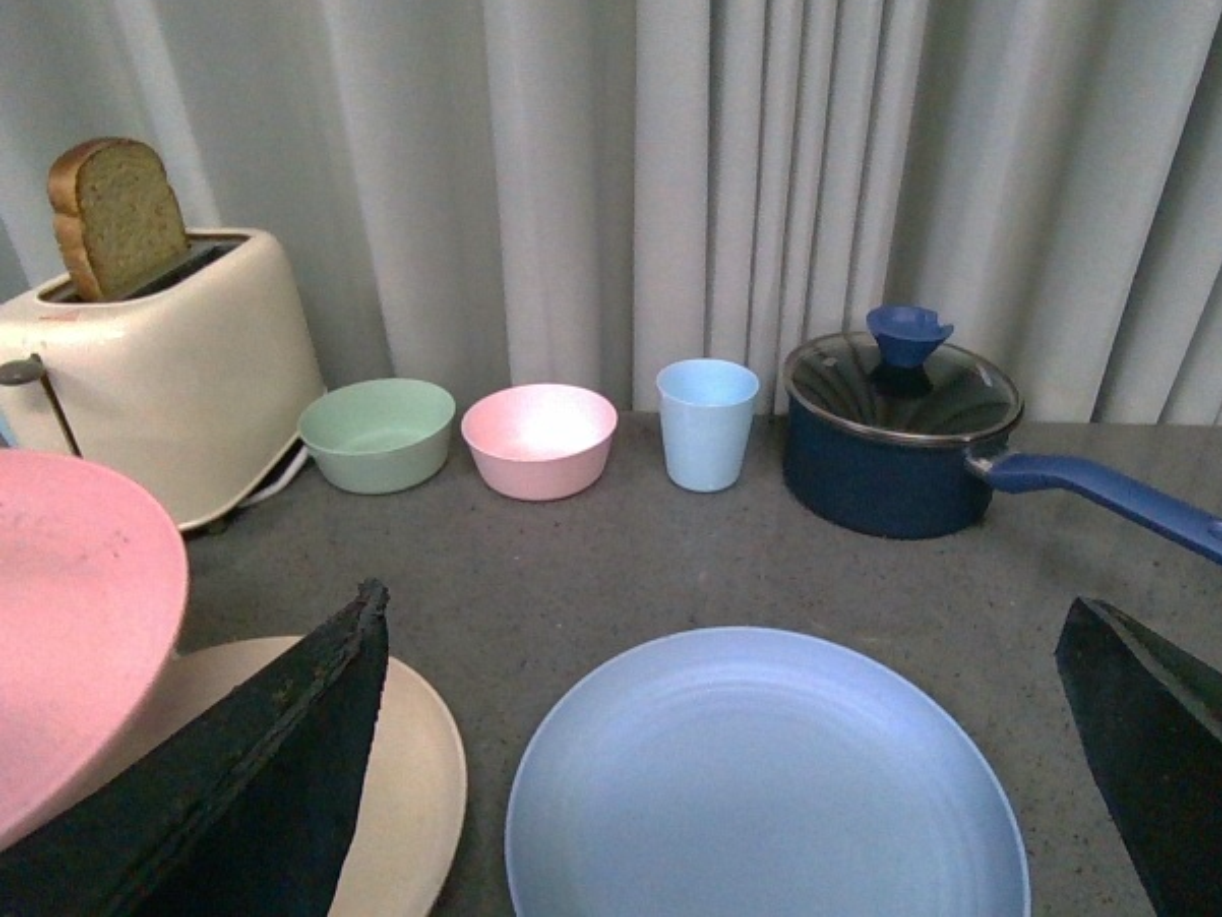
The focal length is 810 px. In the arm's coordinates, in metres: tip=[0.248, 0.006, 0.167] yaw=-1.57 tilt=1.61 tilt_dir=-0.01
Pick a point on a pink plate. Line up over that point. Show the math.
Pink plate: pixel (92, 549)
Spot straight below the gripper: below the picture
Error right in the picture ≈ -0.262 m
Error up in the picture ≈ 0.217 m
Picture right, in the arm's axes = (cos(yaw), sin(yaw)) = (cos(-1.57), sin(-1.57)) = (0.001, -1.000)
Picture up, in the arm's axes = (-sin(yaw), cos(yaw)) = (1.000, 0.001)
Move = error right × picture right + error up × picture up = -0.262 × (0.001, -1.000) + 0.217 × (1.000, 0.001) = (0.217, 0.262) m
Goal = tip + move = (0.248, 0.006) + (0.217, 0.262) = (0.465, 0.268) m
Length of the move = √(0.217² + 0.262²) = 0.340 m
Already lined up (within 0.02 m)? 0.340 ≥ 0.02, so no
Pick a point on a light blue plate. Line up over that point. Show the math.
Light blue plate: pixel (720, 773)
Spot straight below the gripper: below the picture
Error right in the picture ≈ 0.019 m
Error up in the picture ≈ 0.196 m
Picture right, in the arm's axes = (cos(yaw), sin(yaw)) = (cos(-1.57), sin(-1.57)) = (0.001, -1.000)
Picture up, in the arm's axes = (-sin(yaw), cos(yaw)) = (1.000, 0.001)
Move = error right × picture right + error up × picture up = 0.019 × (0.001, -1.000) + 0.196 × (1.000, 0.001) = (0.196, -0.019) m
Goal = tip + move = (0.248, 0.006) + (0.196, -0.019) = (0.444, -0.013) m
Length of the move = √(0.196² + (-0.019)²) = 0.197 m
Already lined up (within 0.02 m)? 0.197 ≥ 0.02, so no
